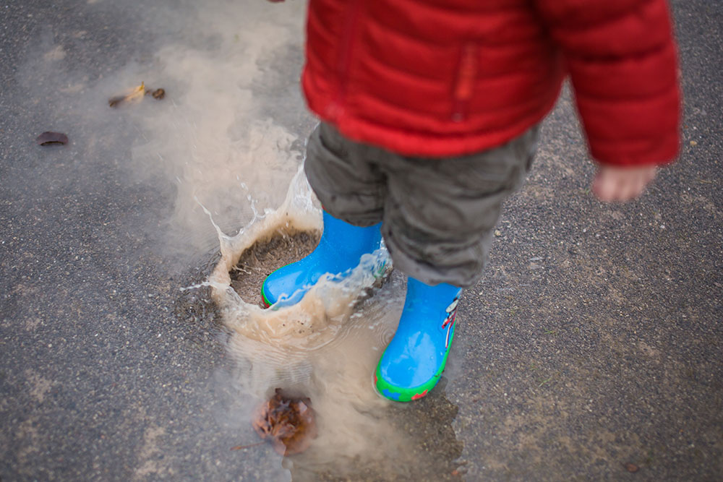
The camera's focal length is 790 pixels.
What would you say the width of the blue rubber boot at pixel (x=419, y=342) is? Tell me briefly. Probably around 0.078 m.
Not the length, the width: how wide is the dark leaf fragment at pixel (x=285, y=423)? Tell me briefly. The dark leaf fragment at pixel (x=285, y=423): about 0.083 m.
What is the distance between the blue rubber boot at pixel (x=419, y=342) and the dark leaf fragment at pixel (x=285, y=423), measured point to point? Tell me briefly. Around 0.211 m.
